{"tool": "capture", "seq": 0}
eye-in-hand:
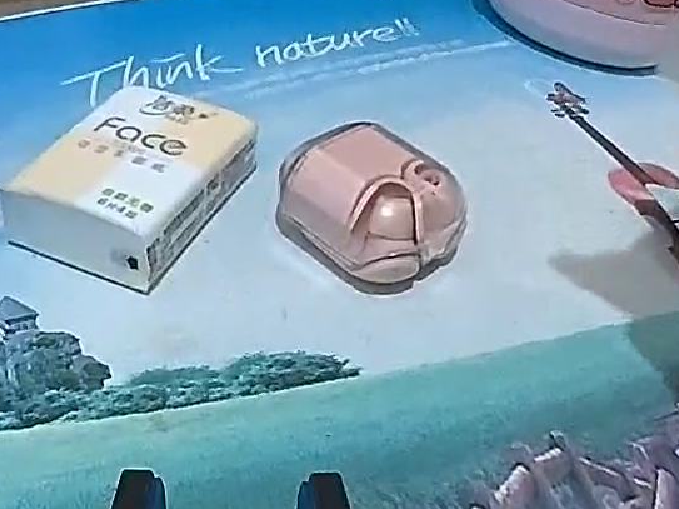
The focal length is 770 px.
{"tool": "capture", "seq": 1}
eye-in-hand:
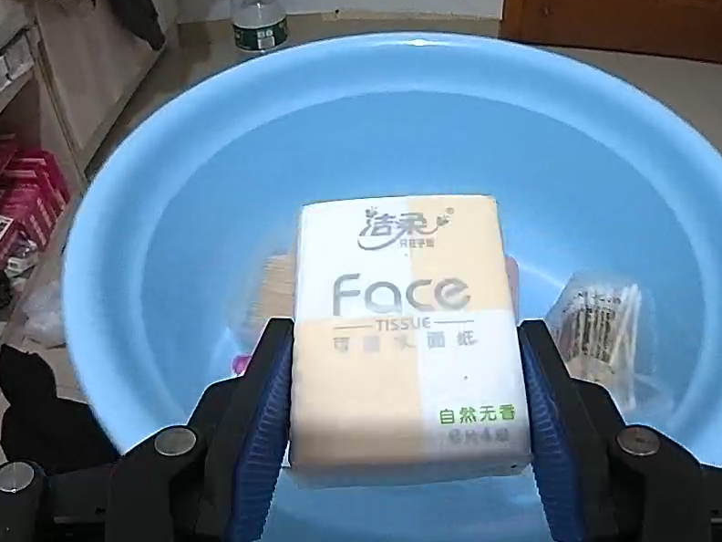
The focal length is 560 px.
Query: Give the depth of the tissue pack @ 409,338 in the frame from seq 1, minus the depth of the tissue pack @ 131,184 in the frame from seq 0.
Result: -0.087 metres
